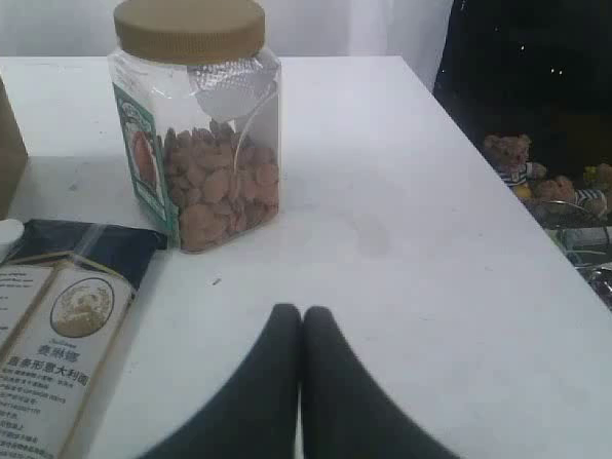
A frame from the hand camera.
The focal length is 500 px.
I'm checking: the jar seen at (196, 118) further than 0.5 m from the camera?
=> No
